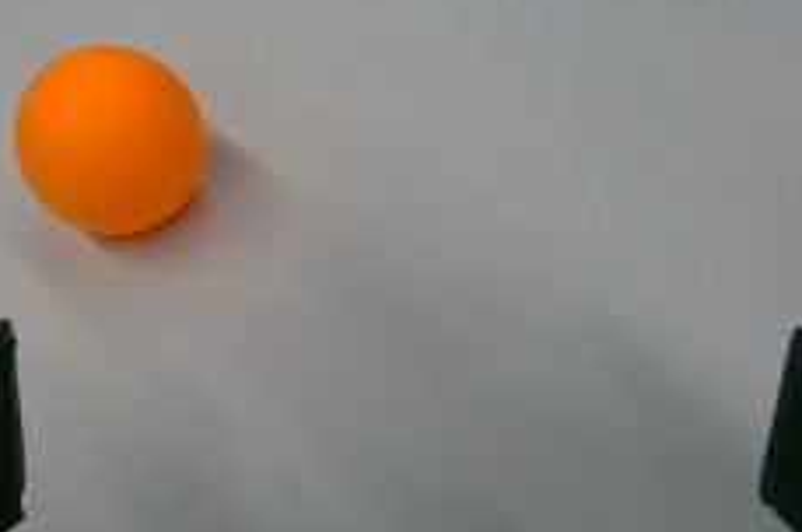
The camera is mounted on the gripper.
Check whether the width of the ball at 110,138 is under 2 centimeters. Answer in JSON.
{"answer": false}
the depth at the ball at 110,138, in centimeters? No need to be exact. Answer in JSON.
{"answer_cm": 15}
